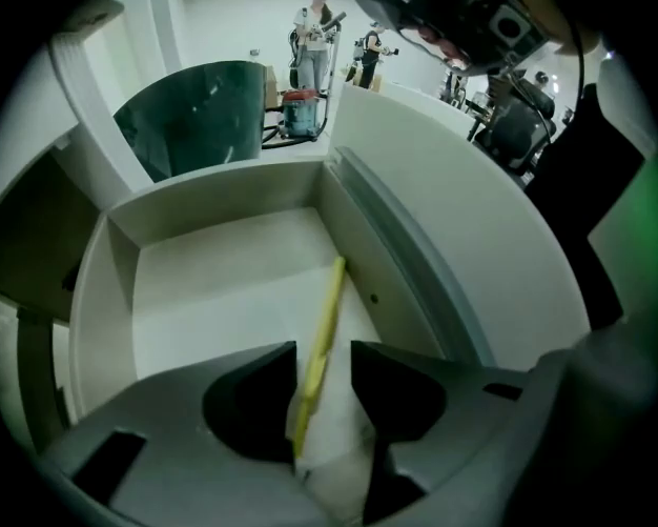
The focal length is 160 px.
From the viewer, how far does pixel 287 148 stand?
1.12 m

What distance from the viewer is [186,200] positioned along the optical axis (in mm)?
111

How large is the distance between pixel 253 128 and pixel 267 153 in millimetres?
613

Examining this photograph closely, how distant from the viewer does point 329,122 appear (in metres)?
1.43

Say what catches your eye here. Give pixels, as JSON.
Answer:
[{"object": "open white drawer", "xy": [205, 301]}, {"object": "thin yellow stick", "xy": [327, 311]}]

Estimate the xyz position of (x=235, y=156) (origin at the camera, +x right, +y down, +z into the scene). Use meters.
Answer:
(-0.425, -0.496, 0.591)

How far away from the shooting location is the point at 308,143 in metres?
1.19

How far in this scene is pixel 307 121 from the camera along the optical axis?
110.7 centimetres

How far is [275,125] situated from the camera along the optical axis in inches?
46.77

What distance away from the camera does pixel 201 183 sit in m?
0.11

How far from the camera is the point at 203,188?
0.367ft

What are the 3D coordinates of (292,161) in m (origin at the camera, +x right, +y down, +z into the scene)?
(-0.033, -0.094, 0.130)
